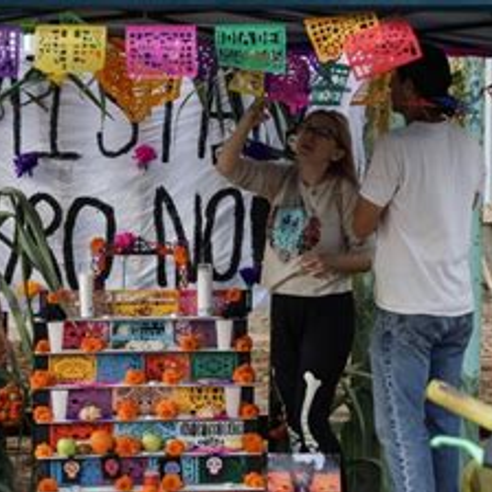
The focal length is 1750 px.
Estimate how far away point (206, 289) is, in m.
7.191
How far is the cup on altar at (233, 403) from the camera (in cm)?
711.7
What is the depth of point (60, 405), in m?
7.086
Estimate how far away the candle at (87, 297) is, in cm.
718.0
